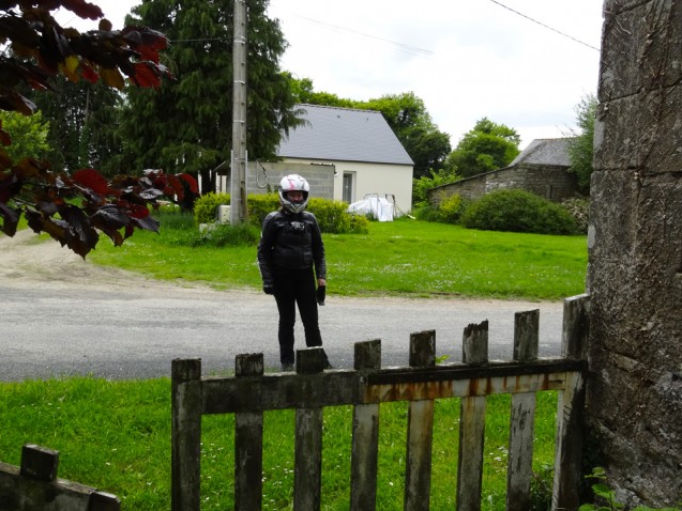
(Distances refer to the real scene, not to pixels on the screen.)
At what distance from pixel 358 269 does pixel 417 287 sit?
6.96ft

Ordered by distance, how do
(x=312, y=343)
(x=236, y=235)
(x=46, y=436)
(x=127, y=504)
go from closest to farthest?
(x=127, y=504)
(x=46, y=436)
(x=312, y=343)
(x=236, y=235)

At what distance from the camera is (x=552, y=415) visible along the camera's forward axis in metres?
5.39

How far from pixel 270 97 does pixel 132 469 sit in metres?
22.0

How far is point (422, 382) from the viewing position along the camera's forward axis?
286 centimetres

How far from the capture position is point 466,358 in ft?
9.74

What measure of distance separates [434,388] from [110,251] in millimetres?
15060

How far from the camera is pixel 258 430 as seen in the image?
2.61 meters

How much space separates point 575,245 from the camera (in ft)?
74.6

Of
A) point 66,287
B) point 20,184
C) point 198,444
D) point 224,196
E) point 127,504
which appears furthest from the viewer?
point 224,196

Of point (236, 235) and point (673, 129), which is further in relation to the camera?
point (236, 235)

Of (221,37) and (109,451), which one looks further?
(221,37)

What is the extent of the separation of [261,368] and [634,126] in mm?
1880

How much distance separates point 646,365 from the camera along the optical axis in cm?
294

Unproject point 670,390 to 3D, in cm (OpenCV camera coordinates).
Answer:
(135, 55, 283)

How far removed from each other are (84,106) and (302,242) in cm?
4604

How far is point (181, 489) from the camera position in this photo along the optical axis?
253cm

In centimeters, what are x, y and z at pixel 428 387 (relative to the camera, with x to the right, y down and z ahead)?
(37, 55, 288)

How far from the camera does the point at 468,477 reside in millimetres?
3000

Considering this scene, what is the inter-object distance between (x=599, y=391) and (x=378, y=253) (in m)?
14.4

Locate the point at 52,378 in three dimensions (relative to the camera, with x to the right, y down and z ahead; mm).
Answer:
(-2408, 1034, 5734)

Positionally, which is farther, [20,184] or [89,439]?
[89,439]

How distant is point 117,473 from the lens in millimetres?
4003
